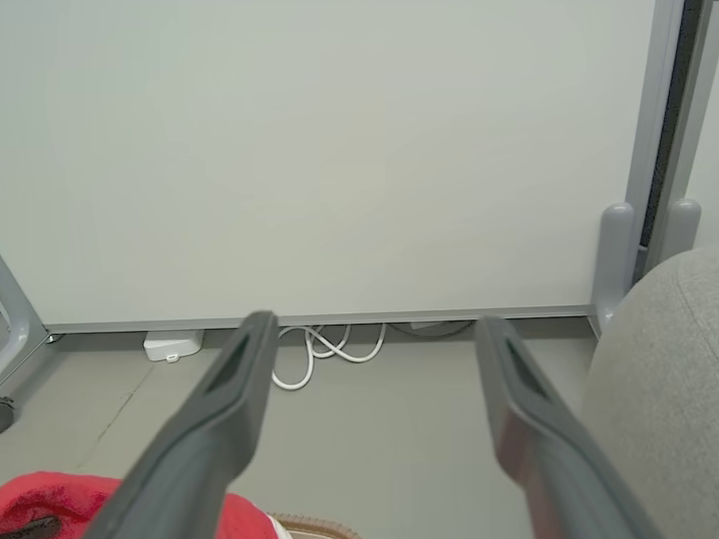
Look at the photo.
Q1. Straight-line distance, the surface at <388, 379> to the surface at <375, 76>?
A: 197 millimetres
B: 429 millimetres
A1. B: 429 millimetres

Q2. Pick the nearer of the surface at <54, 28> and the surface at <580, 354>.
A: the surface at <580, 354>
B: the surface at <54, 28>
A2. B: the surface at <54, 28>

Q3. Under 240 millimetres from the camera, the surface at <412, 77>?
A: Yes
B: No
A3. B: No

